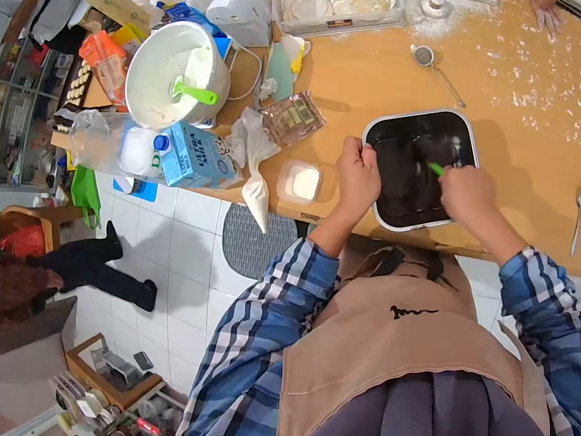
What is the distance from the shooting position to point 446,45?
0.454 metres

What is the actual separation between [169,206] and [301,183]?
118.7 cm

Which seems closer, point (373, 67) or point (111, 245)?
point (373, 67)

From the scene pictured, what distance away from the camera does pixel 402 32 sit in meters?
0.477

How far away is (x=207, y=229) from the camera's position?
144.8cm

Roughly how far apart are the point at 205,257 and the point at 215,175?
1.072 meters

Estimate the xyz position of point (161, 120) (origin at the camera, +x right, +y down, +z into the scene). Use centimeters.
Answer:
(-28.2, -19.5, 53.3)

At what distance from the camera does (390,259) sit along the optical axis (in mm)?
442

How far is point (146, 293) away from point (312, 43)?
5.191 ft

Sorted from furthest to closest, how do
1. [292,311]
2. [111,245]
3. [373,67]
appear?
[111,245]
[373,67]
[292,311]

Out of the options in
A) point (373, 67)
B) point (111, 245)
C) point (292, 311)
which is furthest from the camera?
point (111, 245)

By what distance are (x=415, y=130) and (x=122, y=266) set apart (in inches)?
70.91

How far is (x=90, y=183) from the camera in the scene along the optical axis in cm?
162.2

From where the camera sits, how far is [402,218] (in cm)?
54.0

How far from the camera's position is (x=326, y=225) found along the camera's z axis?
0.389m

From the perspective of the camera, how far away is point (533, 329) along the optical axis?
0.753ft

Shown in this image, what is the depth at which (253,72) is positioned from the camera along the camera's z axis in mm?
563

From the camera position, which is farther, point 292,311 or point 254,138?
point 254,138

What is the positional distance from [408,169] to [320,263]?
285mm

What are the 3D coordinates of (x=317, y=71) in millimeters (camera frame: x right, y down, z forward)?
(46, -306, 541)

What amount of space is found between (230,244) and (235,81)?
0.518m

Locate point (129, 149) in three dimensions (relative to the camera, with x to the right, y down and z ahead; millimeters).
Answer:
(-287, -108, 426)
